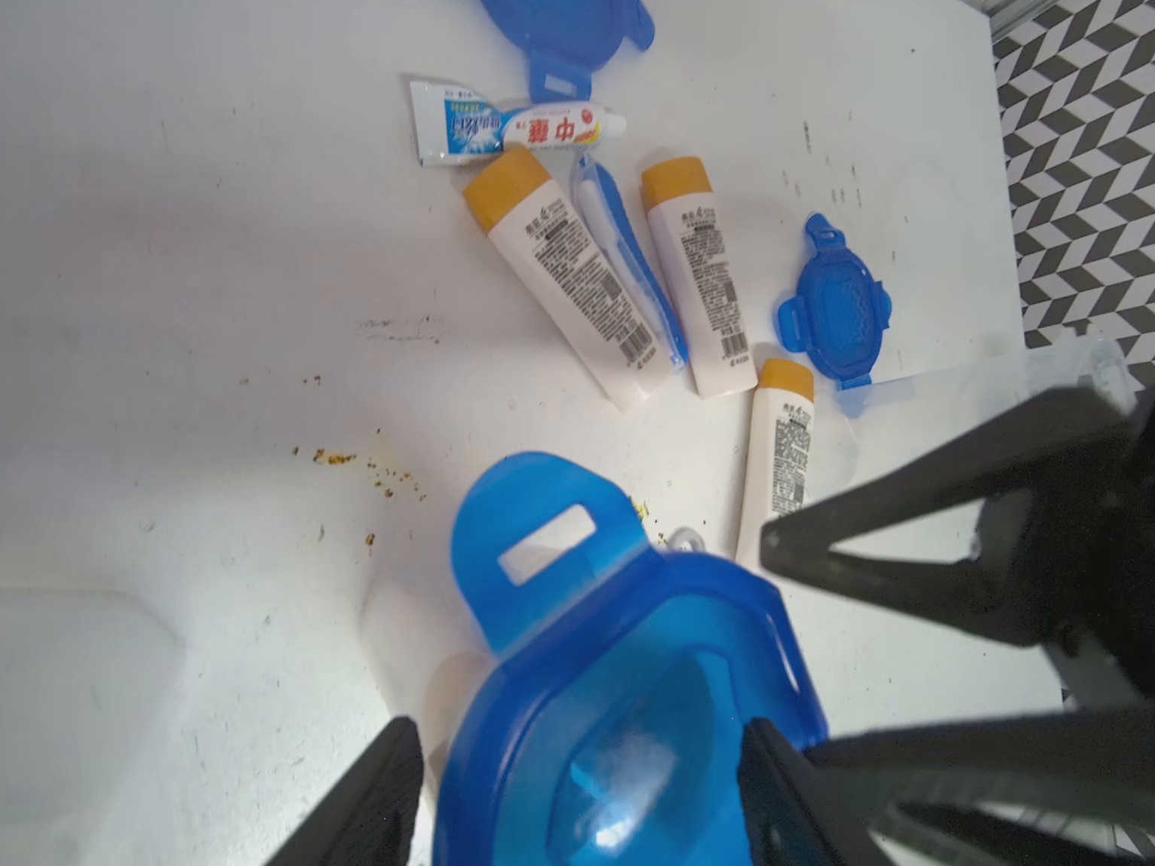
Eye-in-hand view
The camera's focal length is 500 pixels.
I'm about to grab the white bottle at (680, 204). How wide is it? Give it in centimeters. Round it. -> 3 cm
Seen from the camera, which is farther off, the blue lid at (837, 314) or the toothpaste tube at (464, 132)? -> the blue lid
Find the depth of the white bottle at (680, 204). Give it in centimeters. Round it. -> 27 cm
